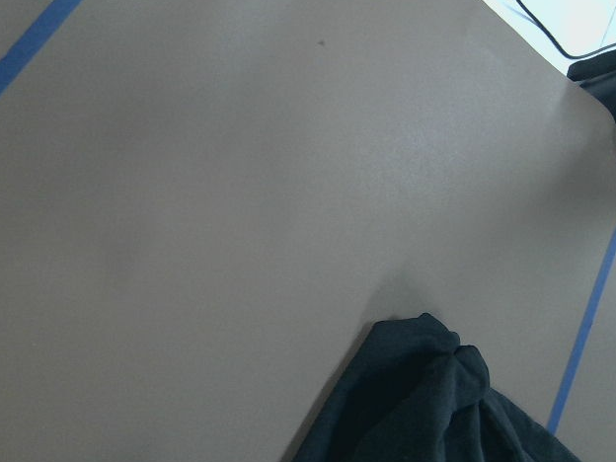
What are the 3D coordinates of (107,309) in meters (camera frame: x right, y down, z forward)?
(-0.099, 0.039, 0.227)

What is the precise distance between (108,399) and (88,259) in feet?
0.226

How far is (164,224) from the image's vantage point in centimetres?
24.1

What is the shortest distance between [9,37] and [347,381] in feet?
0.814

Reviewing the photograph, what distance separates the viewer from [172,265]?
0.240 meters

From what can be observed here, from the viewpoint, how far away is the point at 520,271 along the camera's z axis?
325 millimetres

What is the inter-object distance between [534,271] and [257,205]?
209 millimetres

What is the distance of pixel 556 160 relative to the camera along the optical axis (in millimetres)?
350

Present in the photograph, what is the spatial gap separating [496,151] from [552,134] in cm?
5.9

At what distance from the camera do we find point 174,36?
25.3cm

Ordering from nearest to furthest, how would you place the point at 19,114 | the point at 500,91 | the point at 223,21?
1. the point at 19,114
2. the point at 223,21
3. the point at 500,91

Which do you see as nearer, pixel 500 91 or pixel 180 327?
pixel 180 327

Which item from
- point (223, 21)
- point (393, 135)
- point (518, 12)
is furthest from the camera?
point (518, 12)

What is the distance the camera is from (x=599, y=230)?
360 mm

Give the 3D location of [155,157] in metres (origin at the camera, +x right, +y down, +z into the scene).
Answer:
(-0.080, -0.039, 0.243)

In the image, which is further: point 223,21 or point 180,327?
point 223,21

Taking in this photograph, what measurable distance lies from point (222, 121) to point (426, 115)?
13.9 cm

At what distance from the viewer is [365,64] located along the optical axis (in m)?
0.297

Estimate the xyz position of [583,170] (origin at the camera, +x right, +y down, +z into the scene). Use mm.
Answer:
(216, -48, 360)

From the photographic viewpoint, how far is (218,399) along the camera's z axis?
0.792ft

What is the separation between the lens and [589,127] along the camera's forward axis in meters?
0.367

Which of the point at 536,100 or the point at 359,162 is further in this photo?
the point at 536,100

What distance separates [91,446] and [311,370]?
4.58 inches
